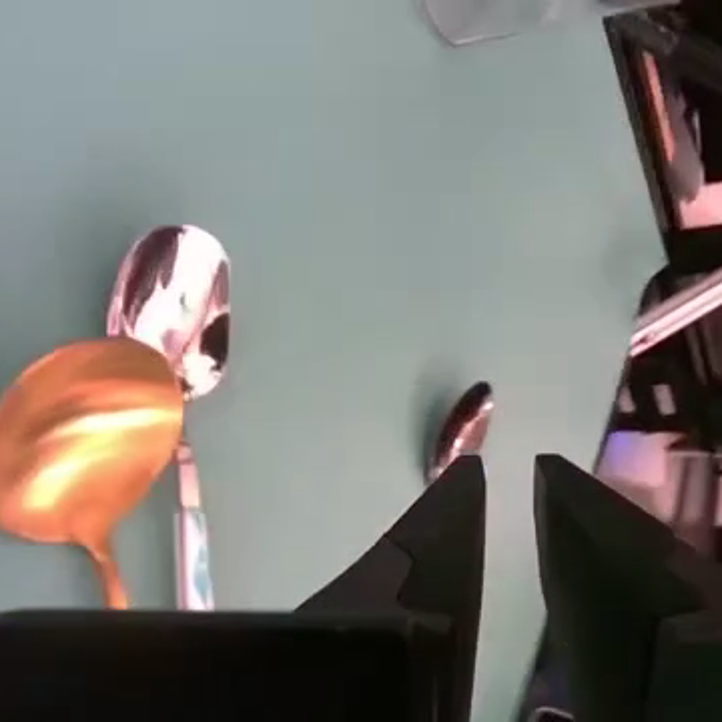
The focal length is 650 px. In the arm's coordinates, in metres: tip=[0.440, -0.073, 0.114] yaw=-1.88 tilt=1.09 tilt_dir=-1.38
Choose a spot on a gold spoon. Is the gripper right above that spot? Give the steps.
Gold spoon: at (75, 434)
Going straight down, the gripper lands at: (156, 465)
Error right in the picture ≈ -0.023 m
Error up in the picture ≈ 0.009 m
Picture right, in the arm's axes = (cos(yaw), sin(yaw)) = (cos(-1.88), sin(-1.88)) = (-0.304, -0.953)
Picture up, in the arm's axes = (-sin(yaw), cos(yaw)) = (0.953, -0.304)
Move = error right · picture right + error up · picture up = -0.023 · (-0.304, -0.953) + 0.009 · (0.953, -0.304) = (0.016, 0.019) m
New position = tip + move = (0.440, -0.073) + (0.016, 0.019) = (0.456, -0.054) m
Distance to move = √(0.016² + 0.019²) = 0.025 m
Lined up (within 0.02 m)? 0.025 ≥ 0.02, so no
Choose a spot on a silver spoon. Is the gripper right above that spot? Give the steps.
Silver spoon: at (175, 303)
Going straight down, the gripper lands at: (156, 465)
Error right in the picture ≈ 0.005 m
Error up in the picture ≈ 0.041 m
Picture right, in the arm's axes = (cos(yaw), sin(yaw)) = (cos(-1.88), sin(-1.88)) = (-0.304, -0.953)
Picture up, in the arm's axes = (-sin(yaw), cos(yaw)) = (0.953, -0.304)
Move = error right · picture right + error up · picture up = 0.005 · (-0.304, -0.953) + 0.041 · (0.953, -0.304) = (0.038, -0.017) m
New position = tip + move = (0.440, -0.073) + (0.038, -0.017) = (0.478, -0.090) m
Distance to move = √(0.038² + (-0.017)²) = 0.042 m
Lined up (within 0.02 m)? 0.042 ≥ 0.02, so no
